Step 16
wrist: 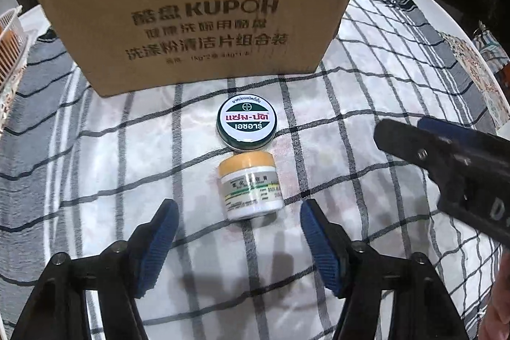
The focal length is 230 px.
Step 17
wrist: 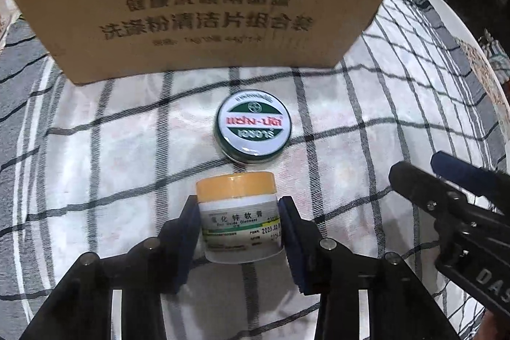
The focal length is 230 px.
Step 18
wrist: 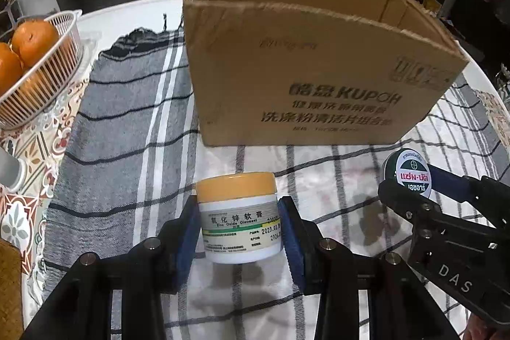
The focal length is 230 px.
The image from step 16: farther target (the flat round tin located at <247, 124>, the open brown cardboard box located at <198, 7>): flat round tin
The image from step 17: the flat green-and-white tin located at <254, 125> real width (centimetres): 4.7
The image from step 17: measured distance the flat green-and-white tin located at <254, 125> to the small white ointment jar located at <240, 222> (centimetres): 6.3
